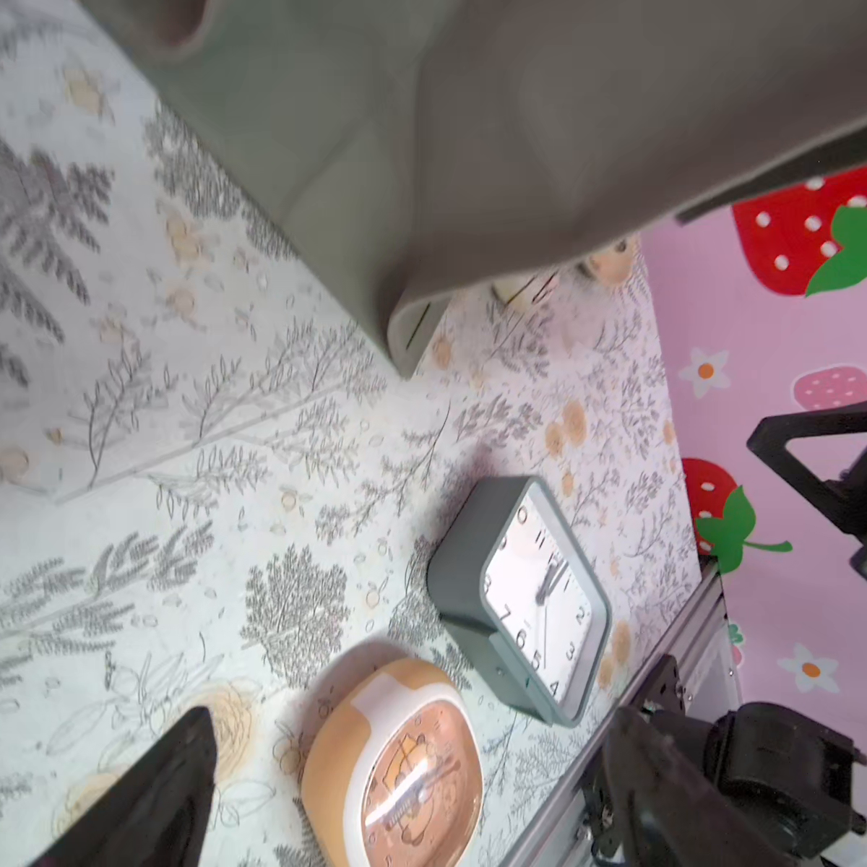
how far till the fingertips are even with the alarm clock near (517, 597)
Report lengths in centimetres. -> Estimated 16.9 cm.
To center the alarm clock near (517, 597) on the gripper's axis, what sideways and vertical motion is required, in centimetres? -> The gripper should go 6.2 cm to the right and 12.8 cm down.
